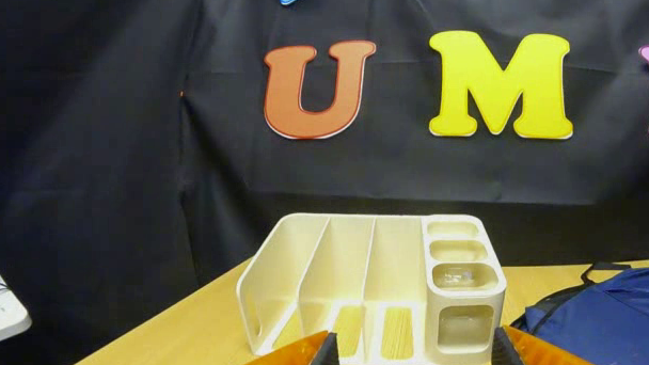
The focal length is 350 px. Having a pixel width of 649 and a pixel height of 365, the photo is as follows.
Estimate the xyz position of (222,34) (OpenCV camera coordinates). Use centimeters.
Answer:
(-34.3, -50.5, 92.3)

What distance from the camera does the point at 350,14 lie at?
0.833m

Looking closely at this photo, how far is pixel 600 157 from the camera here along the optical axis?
1.944 feet

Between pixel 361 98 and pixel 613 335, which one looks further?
pixel 361 98

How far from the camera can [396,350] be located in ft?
1.371

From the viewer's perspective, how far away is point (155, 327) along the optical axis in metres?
0.491

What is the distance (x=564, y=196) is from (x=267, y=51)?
0.901m

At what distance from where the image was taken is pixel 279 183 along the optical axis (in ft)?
2.920

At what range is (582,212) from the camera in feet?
2.052

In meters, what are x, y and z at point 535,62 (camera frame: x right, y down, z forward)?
(0.480, -0.340, 0.645)

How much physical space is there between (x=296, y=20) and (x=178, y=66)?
0.384 meters

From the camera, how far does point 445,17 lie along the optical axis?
0.732 metres

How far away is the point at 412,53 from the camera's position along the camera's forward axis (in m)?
0.775

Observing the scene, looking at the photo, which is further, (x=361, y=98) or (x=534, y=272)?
(x=361, y=98)

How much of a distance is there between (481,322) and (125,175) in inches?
35.98

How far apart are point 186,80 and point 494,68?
86.8 centimetres

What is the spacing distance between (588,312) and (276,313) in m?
0.503

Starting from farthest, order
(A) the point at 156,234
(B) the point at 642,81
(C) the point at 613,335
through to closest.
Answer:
1. (A) the point at 156,234
2. (B) the point at 642,81
3. (C) the point at 613,335

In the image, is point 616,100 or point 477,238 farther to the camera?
point 616,100

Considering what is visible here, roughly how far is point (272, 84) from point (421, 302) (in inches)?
28.11

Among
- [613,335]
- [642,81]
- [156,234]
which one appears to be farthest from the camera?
[156,234]

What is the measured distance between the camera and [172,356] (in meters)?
0.409

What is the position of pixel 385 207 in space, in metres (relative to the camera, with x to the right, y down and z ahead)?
(0.147, 0.069, 0.801)
